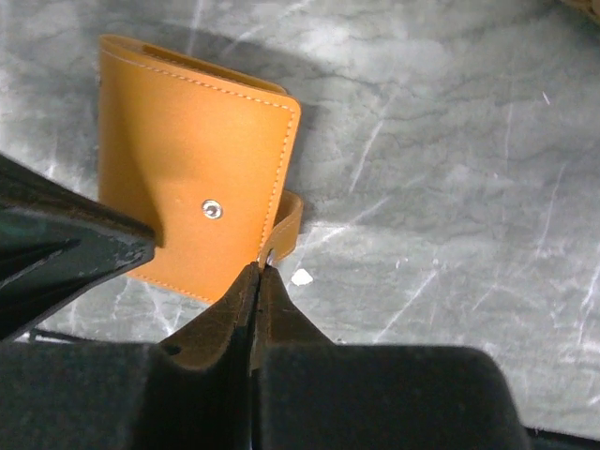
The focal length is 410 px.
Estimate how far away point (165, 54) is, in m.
0.152
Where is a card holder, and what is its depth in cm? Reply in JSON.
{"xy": [198, 122], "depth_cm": 14.5}
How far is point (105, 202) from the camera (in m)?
0.177
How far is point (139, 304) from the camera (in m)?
0.226
